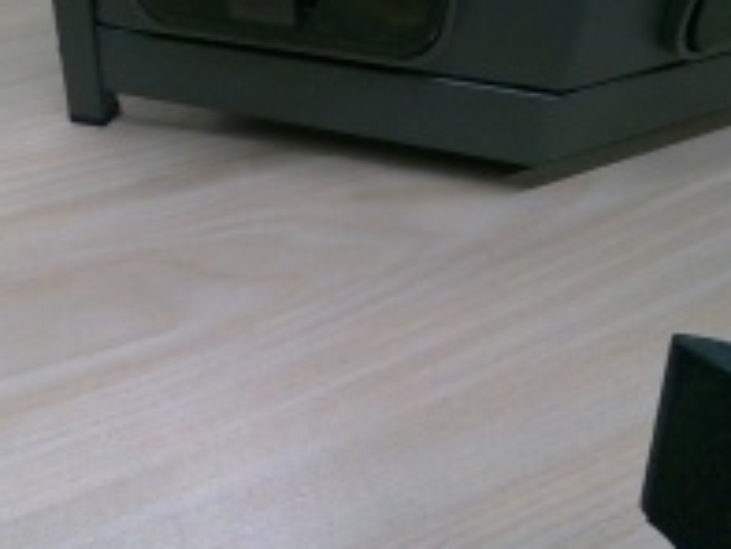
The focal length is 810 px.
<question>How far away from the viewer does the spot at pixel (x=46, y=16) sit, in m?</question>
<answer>0.292 m.</answer>
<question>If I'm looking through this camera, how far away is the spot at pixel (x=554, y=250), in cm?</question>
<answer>20.2 cm.</answer>
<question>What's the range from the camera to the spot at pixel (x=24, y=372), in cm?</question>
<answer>15.0 cm.</answer>
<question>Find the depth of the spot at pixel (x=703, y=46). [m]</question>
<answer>0.209 m.</answer>
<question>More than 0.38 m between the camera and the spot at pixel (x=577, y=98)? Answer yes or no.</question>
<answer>No.</answer>
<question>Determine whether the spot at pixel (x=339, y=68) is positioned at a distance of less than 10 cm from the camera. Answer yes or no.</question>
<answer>No.</answer>
